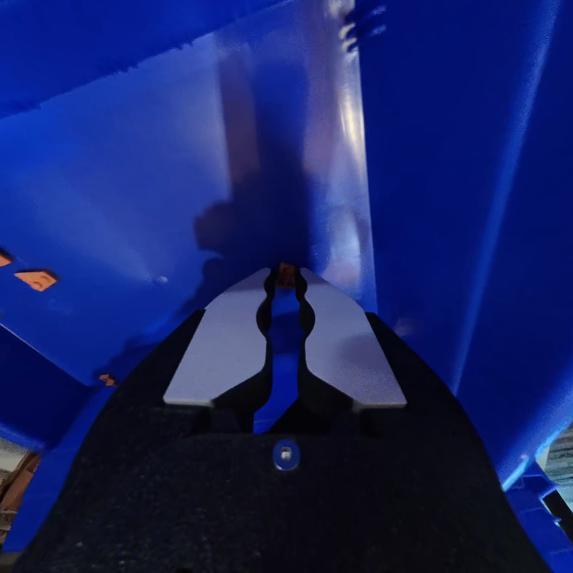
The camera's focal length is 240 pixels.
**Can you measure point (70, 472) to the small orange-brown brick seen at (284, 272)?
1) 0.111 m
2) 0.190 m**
1

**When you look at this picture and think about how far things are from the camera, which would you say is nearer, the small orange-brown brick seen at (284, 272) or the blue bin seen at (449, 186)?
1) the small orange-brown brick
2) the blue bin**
2

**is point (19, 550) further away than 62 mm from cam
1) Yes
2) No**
1

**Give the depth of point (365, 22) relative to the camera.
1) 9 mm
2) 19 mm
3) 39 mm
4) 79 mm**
4

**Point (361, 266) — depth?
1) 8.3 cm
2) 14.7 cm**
2

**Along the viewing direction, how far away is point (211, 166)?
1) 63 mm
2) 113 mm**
2

